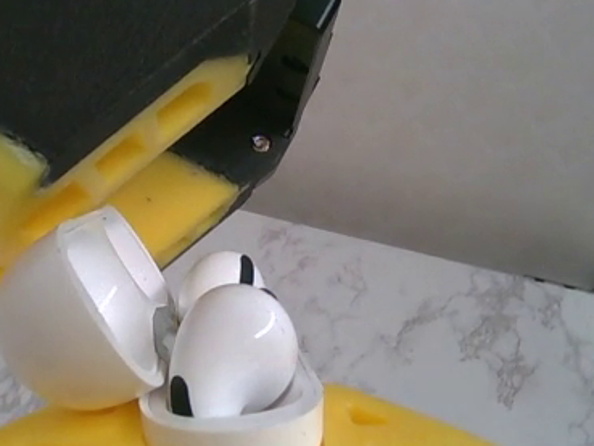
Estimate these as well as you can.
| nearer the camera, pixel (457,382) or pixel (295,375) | pixel (295,375) |
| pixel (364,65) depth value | 26.6 inches |
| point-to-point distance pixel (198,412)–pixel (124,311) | 0.5 inches |
